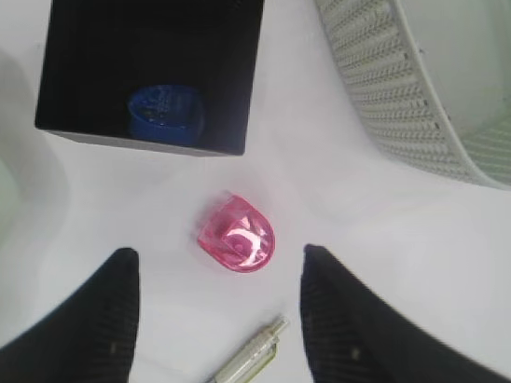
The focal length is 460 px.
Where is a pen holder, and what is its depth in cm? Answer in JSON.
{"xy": [153, 48], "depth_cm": 25.4}
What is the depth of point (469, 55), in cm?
29.7
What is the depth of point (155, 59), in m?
0.255
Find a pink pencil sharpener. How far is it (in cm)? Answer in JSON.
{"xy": [236, 233], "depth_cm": 25.3}
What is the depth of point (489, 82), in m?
0.299
